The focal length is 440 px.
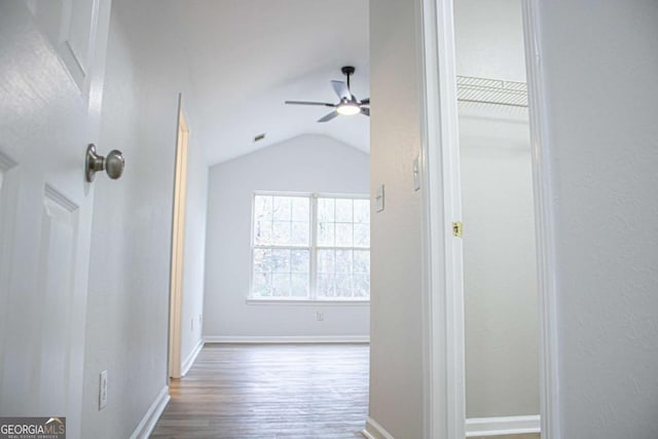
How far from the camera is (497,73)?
2490 millimetres

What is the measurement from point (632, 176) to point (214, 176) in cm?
554

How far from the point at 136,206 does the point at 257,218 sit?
416cm

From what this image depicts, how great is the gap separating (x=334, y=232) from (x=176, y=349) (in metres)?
3.08

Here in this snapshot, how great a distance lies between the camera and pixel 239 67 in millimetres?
3531

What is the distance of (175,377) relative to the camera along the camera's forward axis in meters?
3.49

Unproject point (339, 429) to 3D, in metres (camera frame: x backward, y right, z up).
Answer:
(-2.35, 0.06, -1.12)

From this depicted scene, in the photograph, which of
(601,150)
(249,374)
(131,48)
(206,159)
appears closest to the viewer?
(601,150)

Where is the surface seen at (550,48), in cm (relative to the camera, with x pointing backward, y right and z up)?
(-99, 50, 38)

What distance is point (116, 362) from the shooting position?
1650mm

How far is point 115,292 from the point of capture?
1632 mm

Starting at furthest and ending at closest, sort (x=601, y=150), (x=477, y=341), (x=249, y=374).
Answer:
1. (x=249, y=374)
2. (x=477, y=341)
3. (x=601, y=150)

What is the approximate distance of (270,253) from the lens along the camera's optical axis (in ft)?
19.8

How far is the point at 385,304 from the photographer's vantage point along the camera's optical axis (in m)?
2.14

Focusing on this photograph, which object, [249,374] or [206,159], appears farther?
[206,159]

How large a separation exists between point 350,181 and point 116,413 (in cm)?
490

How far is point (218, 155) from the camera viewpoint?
5586 millimetres

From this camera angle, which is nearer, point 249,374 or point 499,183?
point 499,183

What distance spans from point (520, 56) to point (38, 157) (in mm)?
2611

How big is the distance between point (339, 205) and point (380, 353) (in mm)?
4162

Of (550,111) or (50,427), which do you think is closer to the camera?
(50,427)

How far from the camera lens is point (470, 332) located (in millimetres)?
2279

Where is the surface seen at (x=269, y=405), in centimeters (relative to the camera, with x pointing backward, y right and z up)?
(-281, -38, -119)
